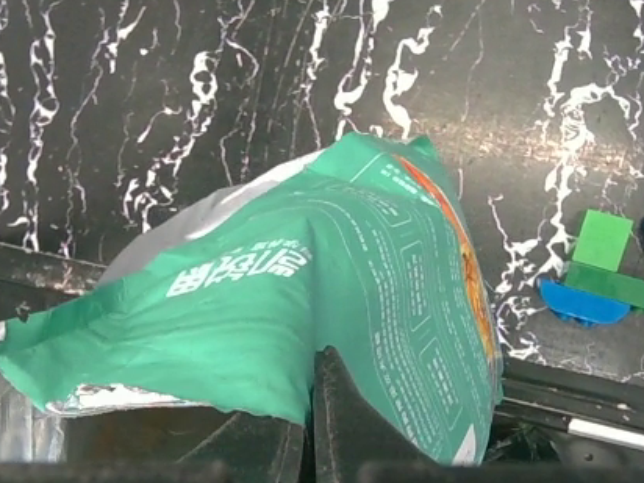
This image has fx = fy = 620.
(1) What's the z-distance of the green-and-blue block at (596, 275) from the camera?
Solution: 43.5 cm.
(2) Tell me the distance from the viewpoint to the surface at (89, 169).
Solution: 56.5 cm.
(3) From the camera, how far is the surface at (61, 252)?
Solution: 57.3 cm.
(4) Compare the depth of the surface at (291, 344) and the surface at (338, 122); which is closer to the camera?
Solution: The surface at (291, 344).
